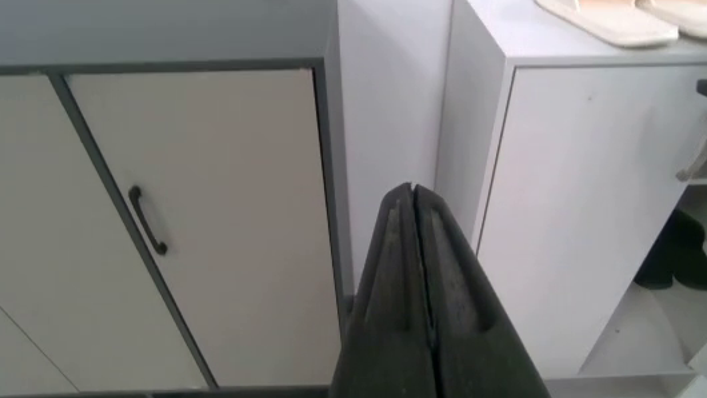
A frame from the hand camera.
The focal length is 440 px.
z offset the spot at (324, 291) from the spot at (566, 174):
119 mm
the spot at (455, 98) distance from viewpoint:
646 mm
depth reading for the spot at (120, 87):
437 mm
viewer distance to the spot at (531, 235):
550 mm
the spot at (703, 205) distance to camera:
750 mm
